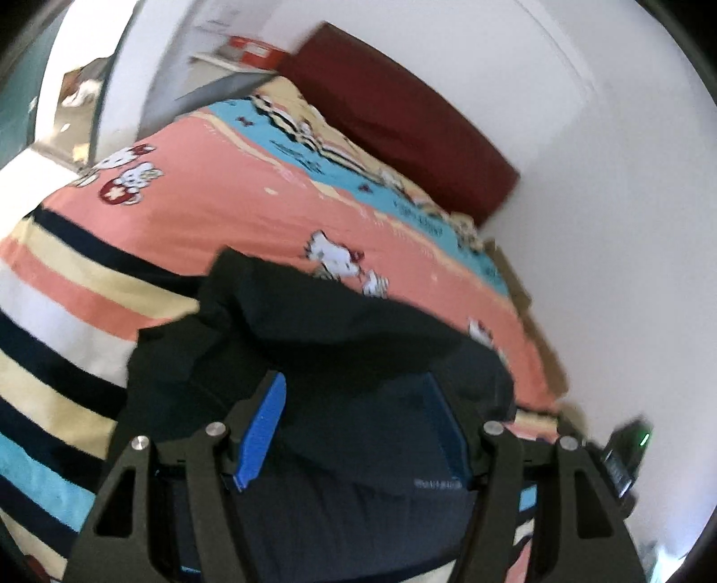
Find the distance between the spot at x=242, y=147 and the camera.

0.612 m

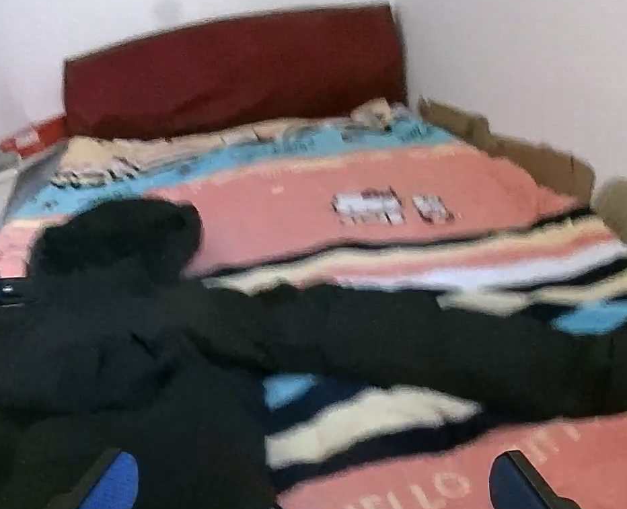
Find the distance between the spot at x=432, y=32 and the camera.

1.321 m

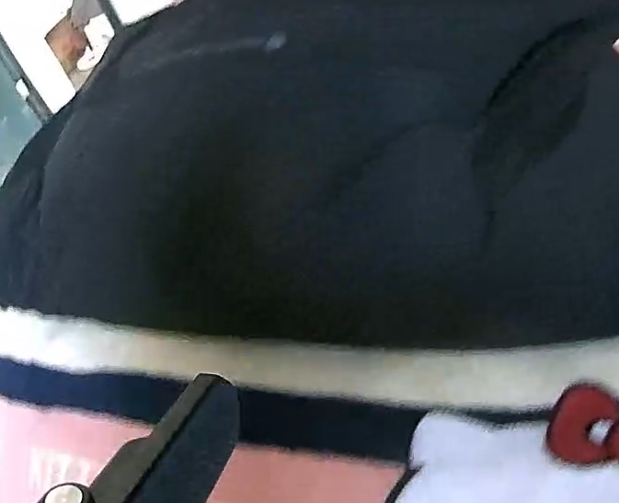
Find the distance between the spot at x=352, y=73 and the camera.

0.266 m

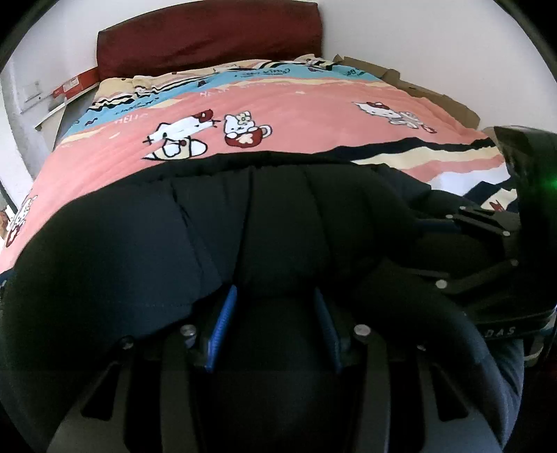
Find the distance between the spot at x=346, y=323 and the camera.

0.079 m

